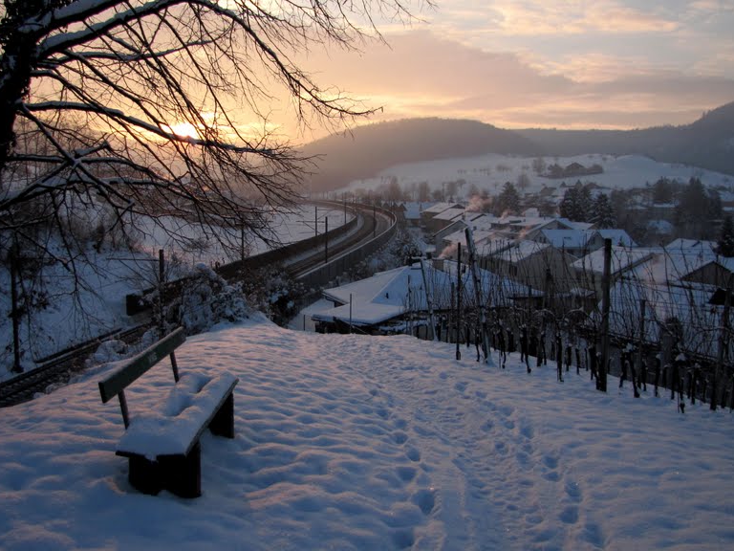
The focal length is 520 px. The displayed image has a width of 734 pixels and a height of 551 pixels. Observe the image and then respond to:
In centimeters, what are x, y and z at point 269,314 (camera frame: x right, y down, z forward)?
(-347, 137, 1839)

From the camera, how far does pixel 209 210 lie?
4.82 meters

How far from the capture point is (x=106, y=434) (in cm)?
413

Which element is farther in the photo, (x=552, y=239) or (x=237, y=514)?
(x=552, y=239)

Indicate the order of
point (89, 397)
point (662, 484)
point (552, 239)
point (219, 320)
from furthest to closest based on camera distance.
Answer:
point (552, 239) > point (219, 320) > point (89, 397) > point (662, 484)

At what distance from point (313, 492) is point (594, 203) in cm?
7856

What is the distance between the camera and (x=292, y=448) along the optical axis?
4555 millimetres

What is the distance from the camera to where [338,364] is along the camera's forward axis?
29.2 ft

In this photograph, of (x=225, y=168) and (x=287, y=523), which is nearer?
(x=287, y=523)

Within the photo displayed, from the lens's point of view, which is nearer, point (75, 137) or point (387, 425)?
point (75, 137)

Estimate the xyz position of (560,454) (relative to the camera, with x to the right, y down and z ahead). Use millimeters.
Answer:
(1913, 1773, 5205)

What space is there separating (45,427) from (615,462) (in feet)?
16.4

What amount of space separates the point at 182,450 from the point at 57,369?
43.1 ft

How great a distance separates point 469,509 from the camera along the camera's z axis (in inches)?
166

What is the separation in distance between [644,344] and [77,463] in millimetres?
8359

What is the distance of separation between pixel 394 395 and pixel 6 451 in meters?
4.79

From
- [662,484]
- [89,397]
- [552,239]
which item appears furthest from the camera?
[552,239]

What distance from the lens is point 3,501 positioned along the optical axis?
117 inches

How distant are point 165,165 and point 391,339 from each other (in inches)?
325

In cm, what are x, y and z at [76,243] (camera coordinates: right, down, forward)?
(-264, -29, 470)

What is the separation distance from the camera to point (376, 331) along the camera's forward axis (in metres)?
22.4

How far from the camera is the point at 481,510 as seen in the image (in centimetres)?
424

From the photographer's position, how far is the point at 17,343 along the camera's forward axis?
48.0ft
